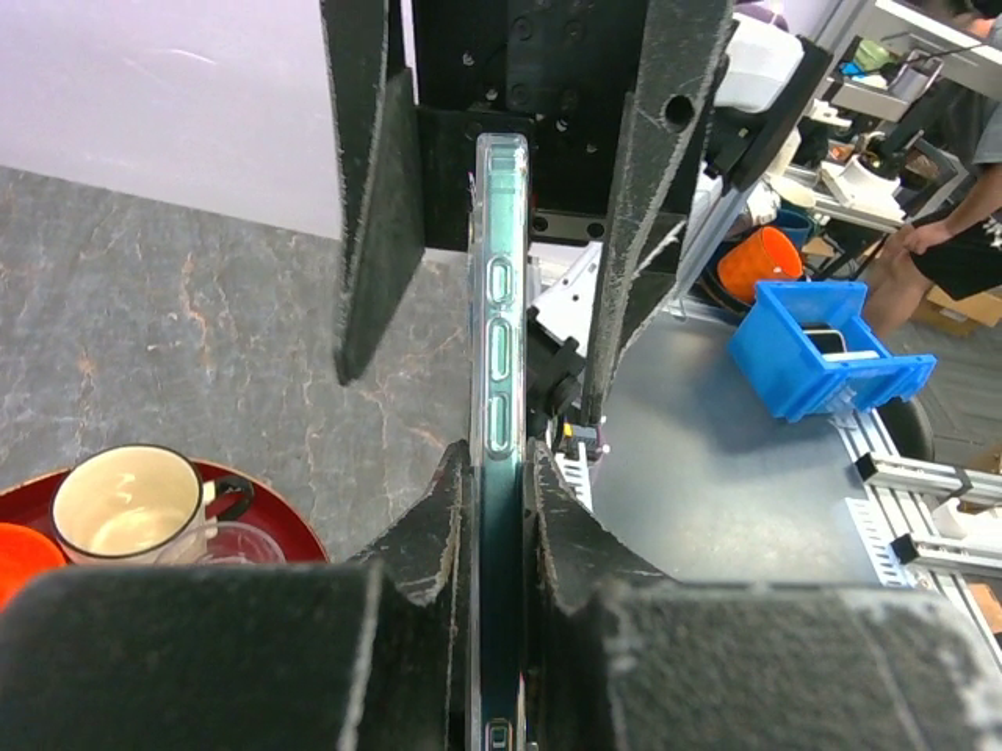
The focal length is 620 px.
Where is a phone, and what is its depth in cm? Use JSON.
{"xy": [498, 222], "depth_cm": 12.5}
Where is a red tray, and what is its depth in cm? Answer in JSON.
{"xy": [25, 504], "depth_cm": 46.1}
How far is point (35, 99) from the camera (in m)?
0.69
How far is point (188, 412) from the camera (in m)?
0.57
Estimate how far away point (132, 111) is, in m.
0.70
